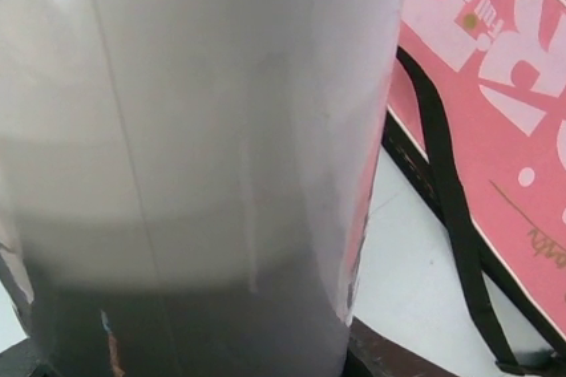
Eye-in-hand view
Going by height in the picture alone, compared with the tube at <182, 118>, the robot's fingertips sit lower.
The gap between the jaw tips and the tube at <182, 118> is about 10.3 centimetres.
